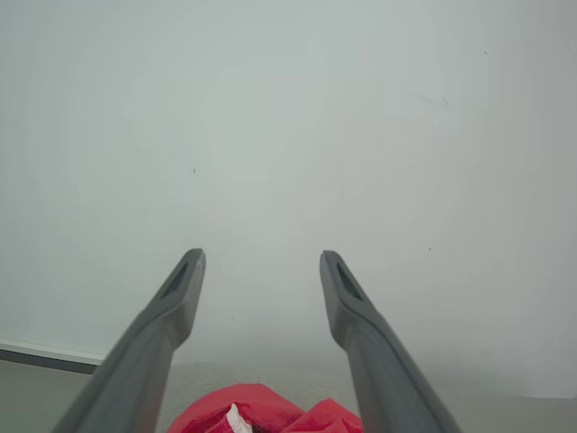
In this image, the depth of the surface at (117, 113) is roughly five hundred thirteen millimetres.
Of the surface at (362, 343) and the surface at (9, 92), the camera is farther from the surface at (9, 92).
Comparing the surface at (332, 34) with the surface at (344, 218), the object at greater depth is the surface at (344, 218).
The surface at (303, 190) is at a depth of five hundred sixty-four millimetres.
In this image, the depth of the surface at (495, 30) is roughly four hundred ninety-two millimetres.
